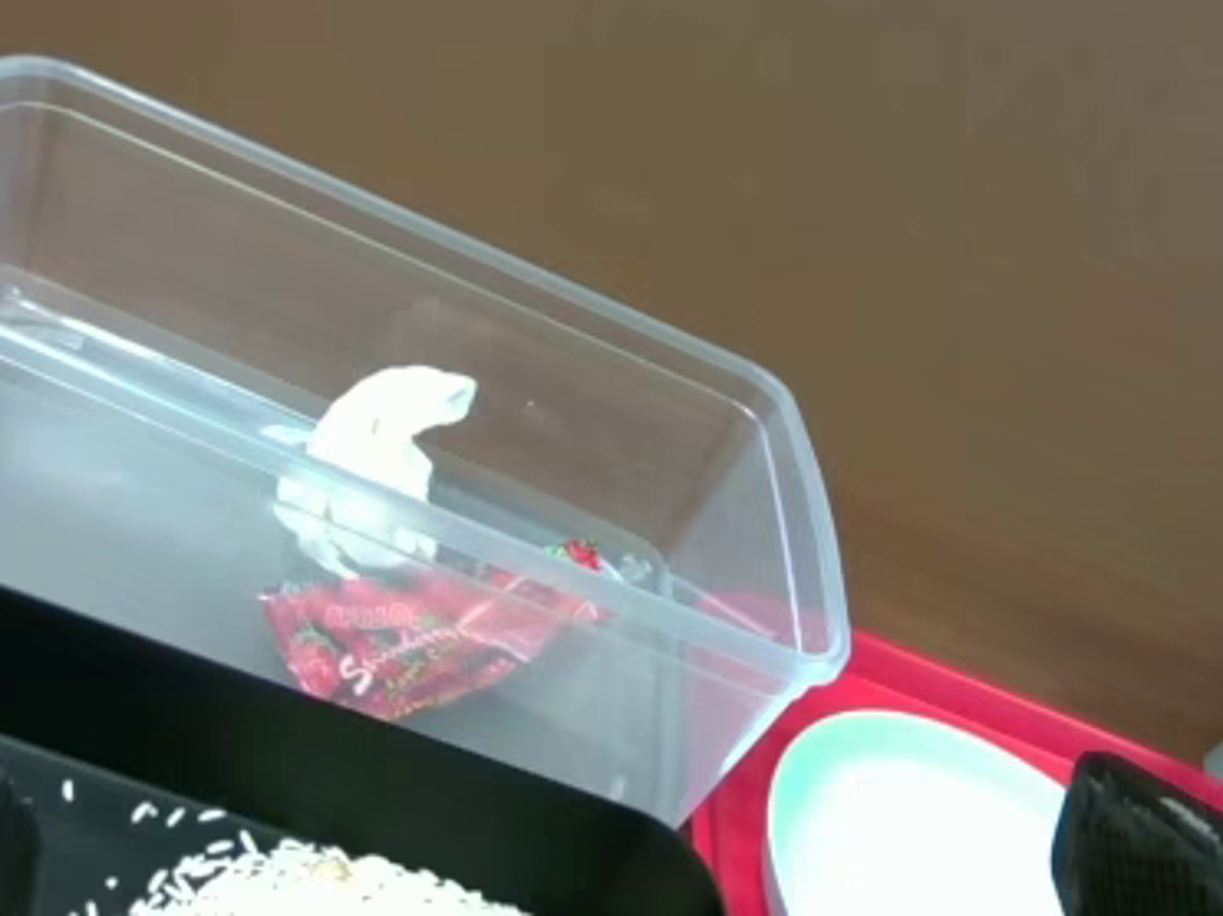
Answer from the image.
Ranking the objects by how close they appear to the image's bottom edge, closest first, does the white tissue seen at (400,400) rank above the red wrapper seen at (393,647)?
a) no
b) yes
a
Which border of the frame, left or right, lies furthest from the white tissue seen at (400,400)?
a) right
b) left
a
